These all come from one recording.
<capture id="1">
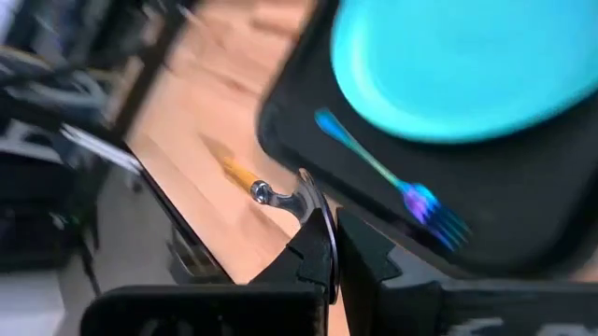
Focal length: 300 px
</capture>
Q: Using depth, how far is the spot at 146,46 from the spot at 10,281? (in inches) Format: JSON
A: {"estimate_in": 119.1}
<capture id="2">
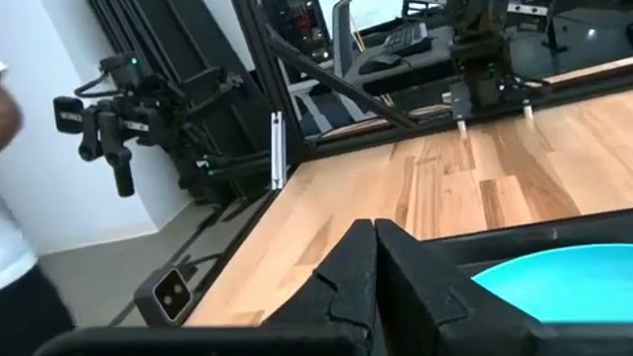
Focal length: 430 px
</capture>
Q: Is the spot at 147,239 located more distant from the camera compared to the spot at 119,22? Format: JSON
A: {"estimate": true}
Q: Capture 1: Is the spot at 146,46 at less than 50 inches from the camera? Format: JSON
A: {"estimate": true}
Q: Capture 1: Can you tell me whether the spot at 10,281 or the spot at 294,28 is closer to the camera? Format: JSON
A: {"estimate": "spot at 294,28"}
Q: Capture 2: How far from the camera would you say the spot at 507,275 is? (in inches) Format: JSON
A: {"estimate_in": 12.1}
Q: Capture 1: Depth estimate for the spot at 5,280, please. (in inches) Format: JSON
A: {"estimate_in": 97.0}
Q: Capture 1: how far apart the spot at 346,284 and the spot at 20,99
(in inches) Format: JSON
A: {"estimate_in": 27.6}
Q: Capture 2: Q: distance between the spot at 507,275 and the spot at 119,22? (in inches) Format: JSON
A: {"estimate_in": 120.2}
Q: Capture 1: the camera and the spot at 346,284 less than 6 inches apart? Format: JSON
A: {"estimate": true}
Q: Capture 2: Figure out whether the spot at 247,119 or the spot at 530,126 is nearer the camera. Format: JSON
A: {"estimate": "spot at 530,126"}
